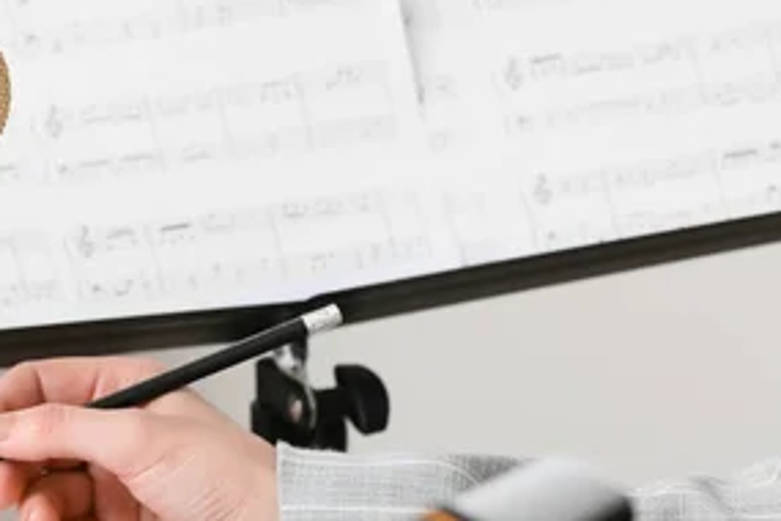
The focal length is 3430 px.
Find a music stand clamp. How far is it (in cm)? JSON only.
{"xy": [313, 404], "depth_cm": 152.9}
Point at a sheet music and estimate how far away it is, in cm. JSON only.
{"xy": [113, 67], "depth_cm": 151.6}
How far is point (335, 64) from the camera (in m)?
1.520
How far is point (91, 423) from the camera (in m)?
1.405
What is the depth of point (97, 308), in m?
1.525
